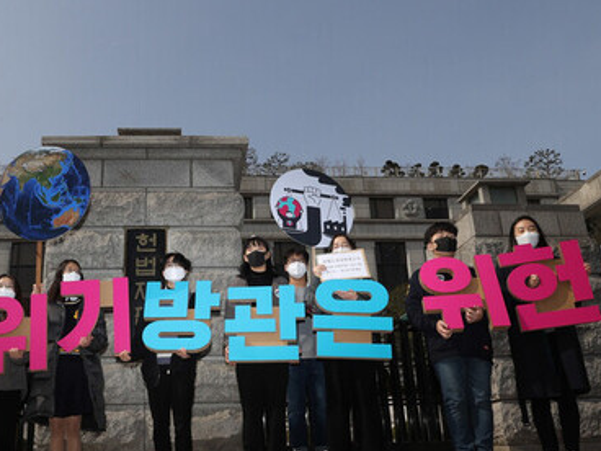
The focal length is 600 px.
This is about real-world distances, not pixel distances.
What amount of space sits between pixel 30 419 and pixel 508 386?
510cm

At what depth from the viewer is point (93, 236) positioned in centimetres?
704

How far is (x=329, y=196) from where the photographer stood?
33.6 ft

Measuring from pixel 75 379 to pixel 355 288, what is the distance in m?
2.61

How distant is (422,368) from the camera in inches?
282

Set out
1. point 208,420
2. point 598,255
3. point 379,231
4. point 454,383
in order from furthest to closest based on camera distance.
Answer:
1. point 379,231
2. point 598,255
3. point 208,420
4. point 454,383

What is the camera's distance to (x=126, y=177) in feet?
24.3

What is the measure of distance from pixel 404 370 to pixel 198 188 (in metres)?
3.29

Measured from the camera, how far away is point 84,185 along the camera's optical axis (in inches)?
283

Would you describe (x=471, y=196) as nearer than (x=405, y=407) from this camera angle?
No

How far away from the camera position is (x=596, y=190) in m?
8.43

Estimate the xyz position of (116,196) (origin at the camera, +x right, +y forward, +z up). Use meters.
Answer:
(-2.30, 7.28, 0.36)

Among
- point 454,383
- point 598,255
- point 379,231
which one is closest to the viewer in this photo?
point 454,383

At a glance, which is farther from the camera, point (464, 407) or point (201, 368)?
point (201, 368)

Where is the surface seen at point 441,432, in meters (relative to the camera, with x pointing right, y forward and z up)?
(1.58, 7.11, -2.38)

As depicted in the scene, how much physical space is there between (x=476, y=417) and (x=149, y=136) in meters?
5.02

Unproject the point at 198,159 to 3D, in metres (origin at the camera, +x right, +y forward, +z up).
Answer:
(-1.32, 7.63, 0.84)

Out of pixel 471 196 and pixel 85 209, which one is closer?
pixel 85 209

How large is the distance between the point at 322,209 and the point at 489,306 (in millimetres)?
5122

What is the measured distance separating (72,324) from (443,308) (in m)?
3.21

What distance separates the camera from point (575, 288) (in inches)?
204

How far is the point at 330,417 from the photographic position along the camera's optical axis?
524 centimetres

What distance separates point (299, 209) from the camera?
9.90 m
